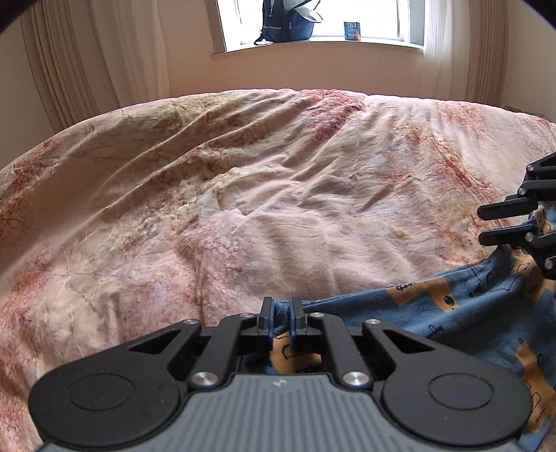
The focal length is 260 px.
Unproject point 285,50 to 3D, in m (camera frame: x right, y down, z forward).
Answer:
(0.026, -1.090, 1.183)

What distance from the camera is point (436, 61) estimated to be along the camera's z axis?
1.070m

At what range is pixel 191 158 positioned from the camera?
289mm

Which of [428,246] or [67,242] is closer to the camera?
[428,246]

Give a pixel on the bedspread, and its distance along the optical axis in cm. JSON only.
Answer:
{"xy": [208, 181], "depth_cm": 28.1}

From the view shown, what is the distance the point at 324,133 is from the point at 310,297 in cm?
22.5

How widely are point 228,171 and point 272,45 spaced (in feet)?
4.451

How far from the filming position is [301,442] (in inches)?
1.50

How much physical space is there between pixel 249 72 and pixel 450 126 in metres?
1.316

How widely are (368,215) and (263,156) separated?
0.494ft

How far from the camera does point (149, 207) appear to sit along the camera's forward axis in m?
0.264

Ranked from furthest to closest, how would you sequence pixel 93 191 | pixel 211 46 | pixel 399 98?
1. pixel 211 46
2. pixel 399 98
3. pixel 93 191

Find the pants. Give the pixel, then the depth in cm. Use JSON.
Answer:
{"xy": [451, 313], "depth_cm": 13.0}

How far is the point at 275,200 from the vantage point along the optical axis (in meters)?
0.244

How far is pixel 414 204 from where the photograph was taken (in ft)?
0.730

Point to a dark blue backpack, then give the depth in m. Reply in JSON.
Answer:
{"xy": [288, 21], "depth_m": 1.122}

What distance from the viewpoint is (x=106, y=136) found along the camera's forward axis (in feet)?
0.978

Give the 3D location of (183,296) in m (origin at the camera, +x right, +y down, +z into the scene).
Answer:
(-0.068, 0.039, 0.171)

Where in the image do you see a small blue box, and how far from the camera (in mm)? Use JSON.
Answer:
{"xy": [352, 31], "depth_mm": 1154}

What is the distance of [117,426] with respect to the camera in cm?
3.5

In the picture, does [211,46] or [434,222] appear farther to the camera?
[211,46]
